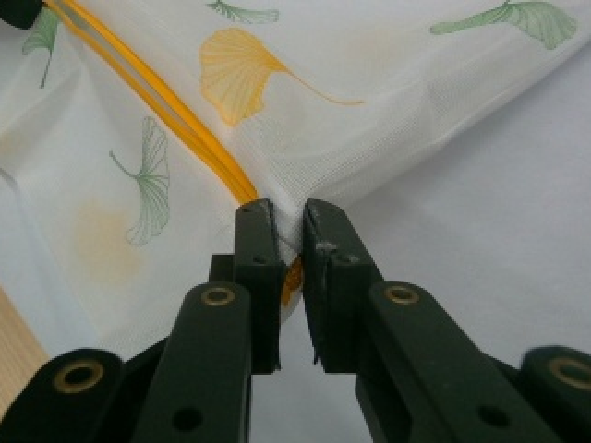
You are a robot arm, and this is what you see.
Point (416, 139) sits 15.4 cm from the camera.
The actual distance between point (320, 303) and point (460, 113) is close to 12.3 cm.
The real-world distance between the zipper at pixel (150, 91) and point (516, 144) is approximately 15.8 cm.
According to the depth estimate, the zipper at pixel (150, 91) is 17.7 cm from the camera.
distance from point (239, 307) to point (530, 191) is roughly 14.0 cm
